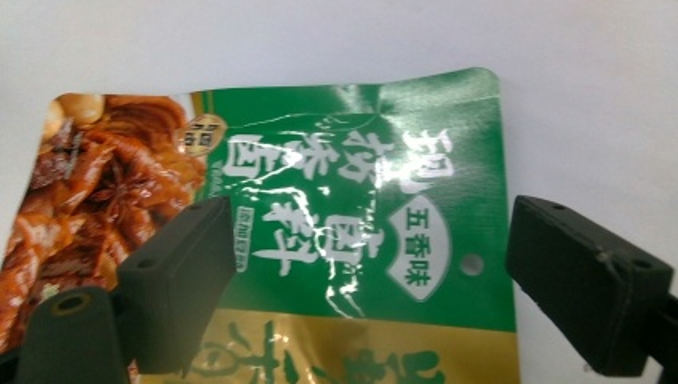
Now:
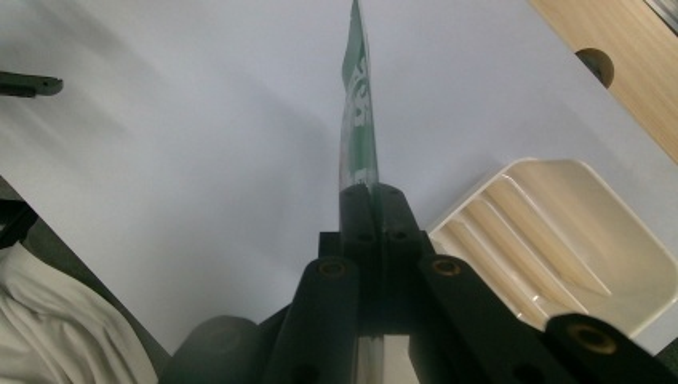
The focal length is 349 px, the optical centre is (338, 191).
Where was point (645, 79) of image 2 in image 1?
out of view
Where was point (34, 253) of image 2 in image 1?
out of view
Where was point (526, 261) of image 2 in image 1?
out of view
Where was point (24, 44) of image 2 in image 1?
out of view
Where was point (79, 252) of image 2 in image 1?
out of view
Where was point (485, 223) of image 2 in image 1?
out of view
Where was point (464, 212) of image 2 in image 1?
out of view
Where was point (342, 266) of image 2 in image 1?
on the gripper
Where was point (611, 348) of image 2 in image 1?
on the gripper
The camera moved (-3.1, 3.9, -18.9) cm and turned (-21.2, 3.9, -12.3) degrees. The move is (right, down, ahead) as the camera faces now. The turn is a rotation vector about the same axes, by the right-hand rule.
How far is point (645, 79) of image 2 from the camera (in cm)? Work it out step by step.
Same point in image 1: out of view, so can't triangulate
Depth ~ 35.0 cm
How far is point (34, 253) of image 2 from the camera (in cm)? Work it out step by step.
Same point in image 1: out of view, so can't triangulate
Depth ~ 47.2 cm
